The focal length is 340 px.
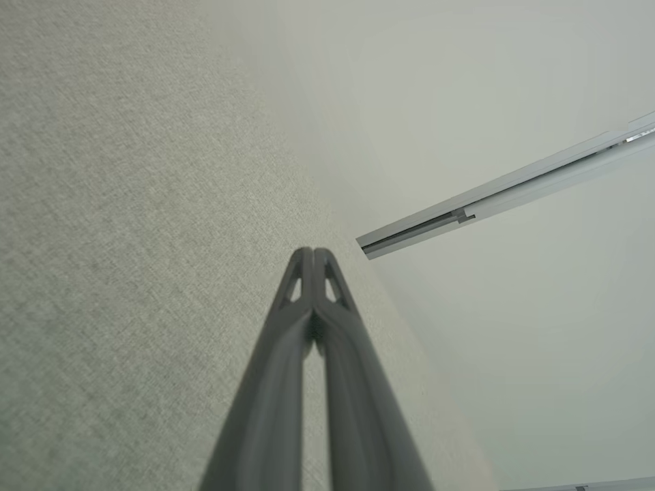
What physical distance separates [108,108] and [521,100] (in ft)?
2.133

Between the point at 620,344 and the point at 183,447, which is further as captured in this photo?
the point at 620,344

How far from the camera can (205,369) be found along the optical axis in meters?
0.170

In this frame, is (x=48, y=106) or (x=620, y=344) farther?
(x=620, y=344)

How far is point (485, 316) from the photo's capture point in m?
0.838

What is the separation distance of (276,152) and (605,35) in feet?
1.925

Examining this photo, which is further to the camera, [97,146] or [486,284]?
[486,284]

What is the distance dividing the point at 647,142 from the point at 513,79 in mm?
275

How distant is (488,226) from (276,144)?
21.82 inches

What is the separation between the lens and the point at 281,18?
0.591 metres

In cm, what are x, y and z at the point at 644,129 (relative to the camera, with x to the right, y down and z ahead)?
(56.7, -20.8, 57.6)

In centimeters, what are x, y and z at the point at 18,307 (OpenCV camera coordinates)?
(-11.1, 2.2, 11.6)

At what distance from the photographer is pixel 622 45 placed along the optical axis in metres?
0.519

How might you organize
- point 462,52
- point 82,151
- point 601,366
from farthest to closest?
point 601,366 → point 462,52 → point 82,151

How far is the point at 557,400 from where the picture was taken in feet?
2.996

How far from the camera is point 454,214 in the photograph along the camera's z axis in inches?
28.97

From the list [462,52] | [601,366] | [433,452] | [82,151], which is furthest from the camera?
[601,366]

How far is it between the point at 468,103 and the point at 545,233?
12.92 inches

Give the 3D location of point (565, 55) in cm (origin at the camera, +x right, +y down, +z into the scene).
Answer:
(39.9, -31.9, 54.1)

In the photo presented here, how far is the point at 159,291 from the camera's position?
16.4 centimetres

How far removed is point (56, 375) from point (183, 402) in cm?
5.4

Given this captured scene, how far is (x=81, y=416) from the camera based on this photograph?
12.1cm

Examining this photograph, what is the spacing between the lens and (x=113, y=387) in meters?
0.133
